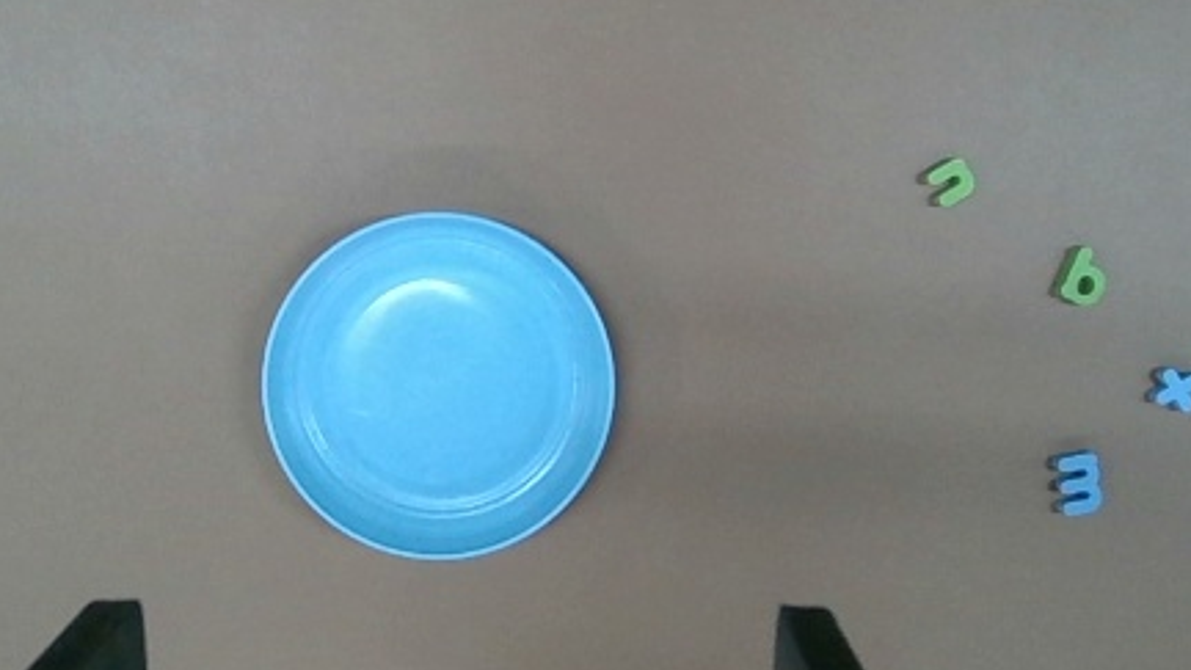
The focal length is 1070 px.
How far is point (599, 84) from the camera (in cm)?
62.0
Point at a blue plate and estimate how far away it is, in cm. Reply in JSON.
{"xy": [442, 373], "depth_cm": 62.5}
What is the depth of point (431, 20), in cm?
61.4
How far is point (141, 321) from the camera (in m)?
0.623
